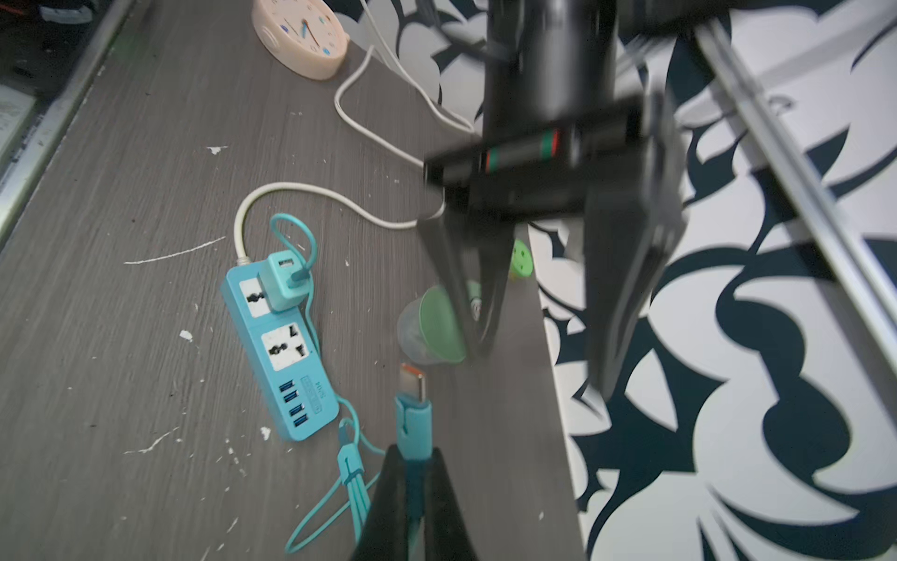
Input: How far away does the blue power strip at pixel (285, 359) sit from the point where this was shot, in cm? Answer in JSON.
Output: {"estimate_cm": 28.8}
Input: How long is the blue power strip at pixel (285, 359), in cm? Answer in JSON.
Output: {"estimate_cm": 15.6}
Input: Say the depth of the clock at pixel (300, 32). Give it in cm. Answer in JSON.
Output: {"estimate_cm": 43.9}
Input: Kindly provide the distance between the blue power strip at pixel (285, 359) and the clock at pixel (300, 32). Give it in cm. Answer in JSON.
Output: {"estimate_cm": 42.3}
